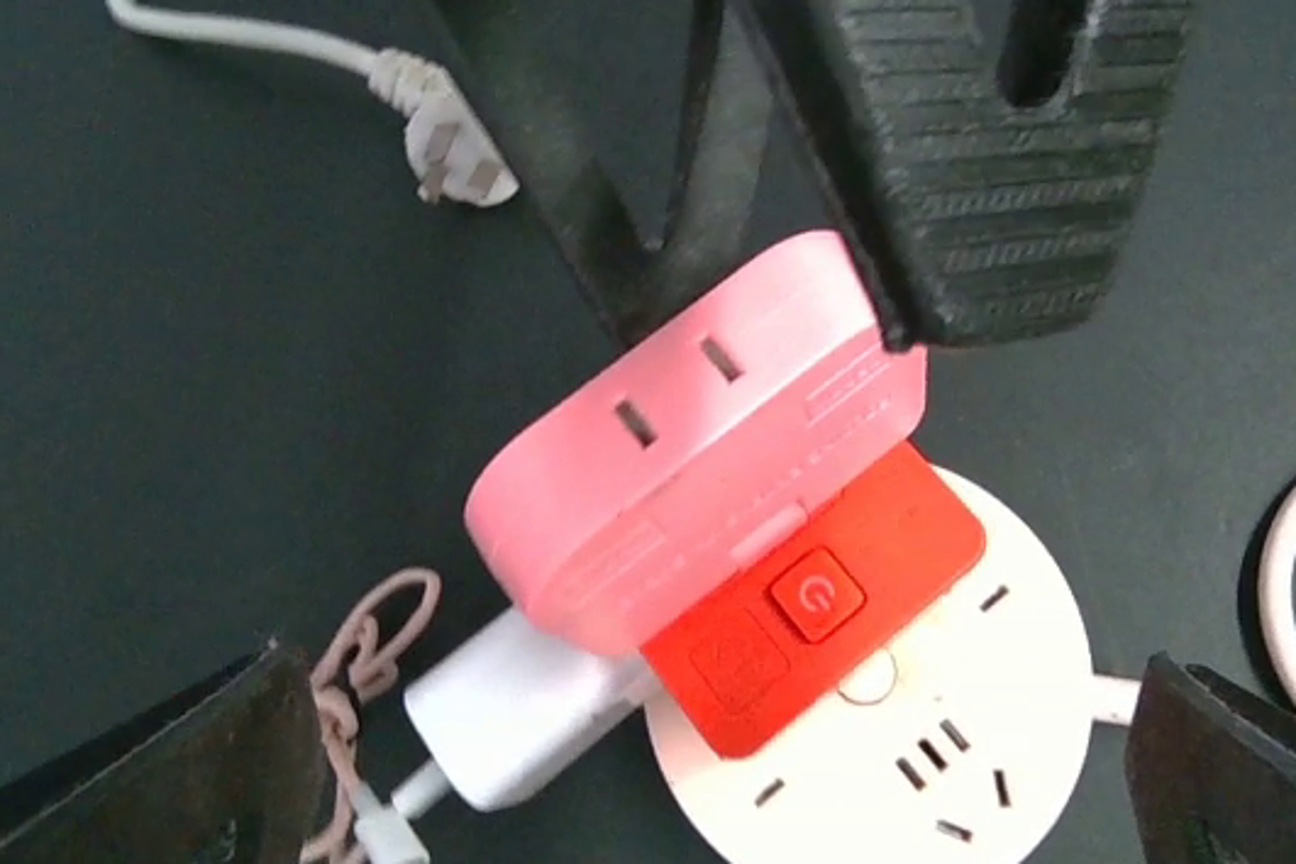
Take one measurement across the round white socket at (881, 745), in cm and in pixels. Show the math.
True size ≈ 9.4 cm
Edges: (733, 863), (1070, 596)
Apparent size = √((1070 − 733)² + (863 − 596)²) = 430 px
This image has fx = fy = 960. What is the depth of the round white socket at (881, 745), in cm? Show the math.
Distance = focal length × true size / apparent size = 960 × 9.4 / 430 = 21.0 cm
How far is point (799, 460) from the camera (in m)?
0.136
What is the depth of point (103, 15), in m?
0.320
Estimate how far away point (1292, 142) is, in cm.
27.2
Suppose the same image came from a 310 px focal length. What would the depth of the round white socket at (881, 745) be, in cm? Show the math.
Distance = focal length × true size / apparent size = 310 × 9.4 / 430 = 6.8 cm
